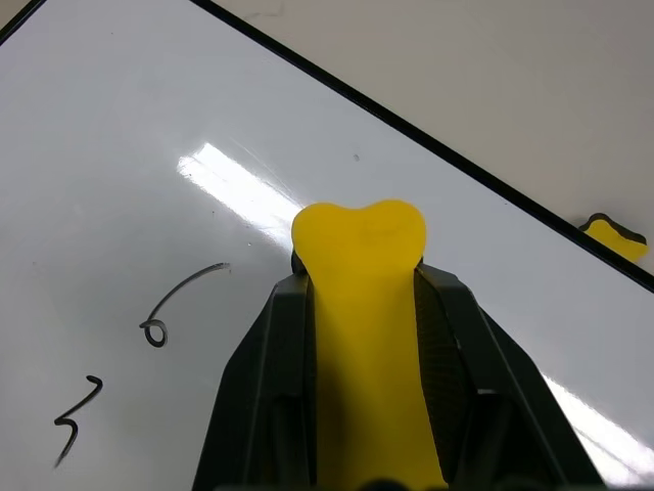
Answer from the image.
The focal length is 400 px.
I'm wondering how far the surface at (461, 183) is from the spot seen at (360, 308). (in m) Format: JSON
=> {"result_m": 0.067}
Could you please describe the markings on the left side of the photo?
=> Two dark, curly squiggles
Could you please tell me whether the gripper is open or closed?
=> Closed around a yellow object
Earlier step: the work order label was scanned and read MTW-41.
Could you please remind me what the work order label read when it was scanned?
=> MTW-41
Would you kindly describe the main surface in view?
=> It is a glossy whiteboard with a black edge, lying on a plain beige surface.
